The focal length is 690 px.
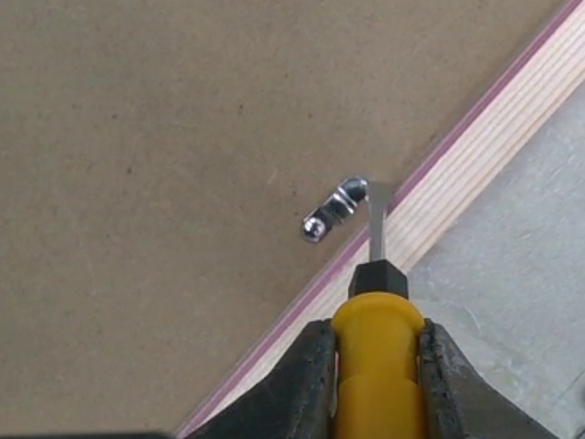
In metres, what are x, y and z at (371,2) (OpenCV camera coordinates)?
(0.021, -0.057, 0.180)

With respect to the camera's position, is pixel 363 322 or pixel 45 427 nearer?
pixel 363 322

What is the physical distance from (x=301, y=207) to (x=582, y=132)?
8.9cm

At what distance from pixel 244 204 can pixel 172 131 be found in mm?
27

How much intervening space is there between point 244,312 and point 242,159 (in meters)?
0.044

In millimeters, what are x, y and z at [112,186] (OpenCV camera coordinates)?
(-47, -9, 190)

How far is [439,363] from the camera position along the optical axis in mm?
111

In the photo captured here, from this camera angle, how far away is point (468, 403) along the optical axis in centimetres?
9.3

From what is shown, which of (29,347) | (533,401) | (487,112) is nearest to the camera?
(487,112)

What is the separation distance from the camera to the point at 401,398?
0.109 meters

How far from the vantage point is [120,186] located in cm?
19.0

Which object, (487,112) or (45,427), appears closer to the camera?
(487,112)

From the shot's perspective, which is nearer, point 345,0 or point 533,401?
point 345,0

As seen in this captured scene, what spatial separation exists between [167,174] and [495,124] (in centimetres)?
8.8

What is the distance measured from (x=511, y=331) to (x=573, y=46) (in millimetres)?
92

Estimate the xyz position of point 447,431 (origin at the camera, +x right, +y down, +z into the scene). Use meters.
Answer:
(0.019, 0.026, 0.084)

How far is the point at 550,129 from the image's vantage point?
0.658ft

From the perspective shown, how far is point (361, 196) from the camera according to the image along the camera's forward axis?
19.2cm

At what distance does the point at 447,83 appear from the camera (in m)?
0.185

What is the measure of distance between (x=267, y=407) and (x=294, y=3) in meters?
0.118

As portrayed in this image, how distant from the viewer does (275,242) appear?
195 mm

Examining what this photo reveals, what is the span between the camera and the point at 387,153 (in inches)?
7.46

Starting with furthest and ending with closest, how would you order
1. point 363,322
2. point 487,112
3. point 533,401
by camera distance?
point 533,401
point 487,112
point 363,322
